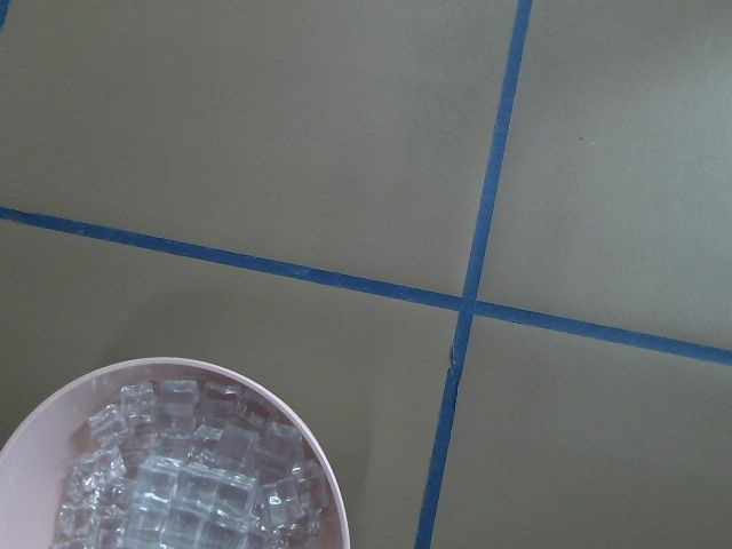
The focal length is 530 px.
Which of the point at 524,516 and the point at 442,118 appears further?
the point at 442,118

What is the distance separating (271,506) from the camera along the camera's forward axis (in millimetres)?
313

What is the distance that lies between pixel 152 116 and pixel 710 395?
44.7cm

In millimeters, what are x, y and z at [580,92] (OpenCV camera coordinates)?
(155, -132, 385)

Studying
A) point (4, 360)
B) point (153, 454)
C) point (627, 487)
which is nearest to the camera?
point (153, 454)

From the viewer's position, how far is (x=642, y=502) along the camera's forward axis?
352mm

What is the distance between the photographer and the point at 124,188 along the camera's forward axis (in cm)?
39.7

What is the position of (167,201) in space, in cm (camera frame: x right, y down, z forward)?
(-14.9, -5.3, 39.4)

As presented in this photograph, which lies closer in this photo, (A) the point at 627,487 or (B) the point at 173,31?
(A) the point at 627,487

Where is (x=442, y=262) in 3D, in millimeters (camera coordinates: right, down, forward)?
(53, -7, 377)

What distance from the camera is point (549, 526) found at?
35.4 centimetres

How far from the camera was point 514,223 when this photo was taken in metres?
0.38

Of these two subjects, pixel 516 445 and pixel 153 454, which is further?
pixel 516 445

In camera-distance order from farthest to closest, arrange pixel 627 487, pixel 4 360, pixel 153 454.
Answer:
pixel 4 360 > pixel 627 487 > pixel 153 454

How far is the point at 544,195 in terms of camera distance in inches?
14.90

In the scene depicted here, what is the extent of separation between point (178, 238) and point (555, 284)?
0.897 ft

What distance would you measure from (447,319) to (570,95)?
0.19 m

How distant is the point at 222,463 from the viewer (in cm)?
32.1

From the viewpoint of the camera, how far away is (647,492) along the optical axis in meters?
0.35

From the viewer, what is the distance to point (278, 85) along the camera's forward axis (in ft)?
1.31

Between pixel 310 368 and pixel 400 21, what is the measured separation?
0.27m

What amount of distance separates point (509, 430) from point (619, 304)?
0.12 m

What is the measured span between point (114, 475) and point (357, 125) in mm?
285
